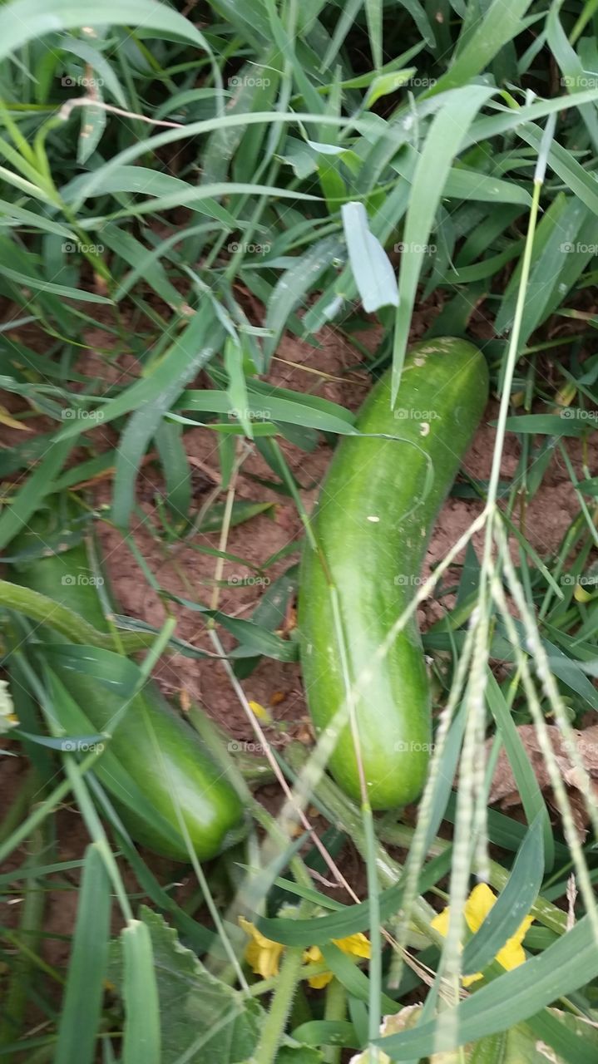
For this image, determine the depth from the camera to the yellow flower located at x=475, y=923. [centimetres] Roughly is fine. 44
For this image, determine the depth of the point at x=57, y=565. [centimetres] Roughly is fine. 51
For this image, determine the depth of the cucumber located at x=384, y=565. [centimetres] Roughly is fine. 49
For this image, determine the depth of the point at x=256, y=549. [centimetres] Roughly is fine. 57
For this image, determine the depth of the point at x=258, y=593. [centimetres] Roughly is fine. 56
